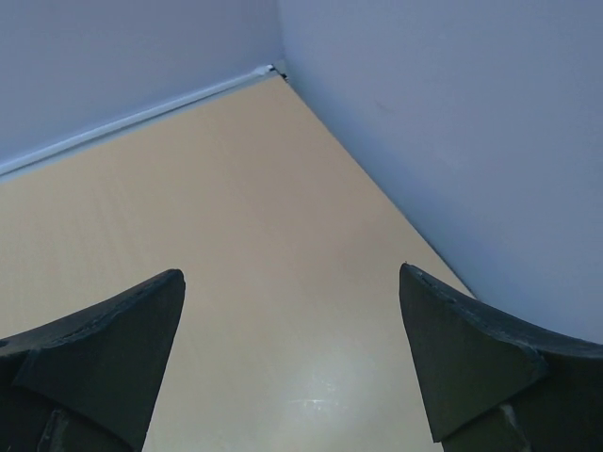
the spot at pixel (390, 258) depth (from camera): 43 cm
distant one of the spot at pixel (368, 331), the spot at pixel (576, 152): the spot at pixel (368, 331)
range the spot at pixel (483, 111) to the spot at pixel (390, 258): 18 cm
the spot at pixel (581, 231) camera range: 29 cm
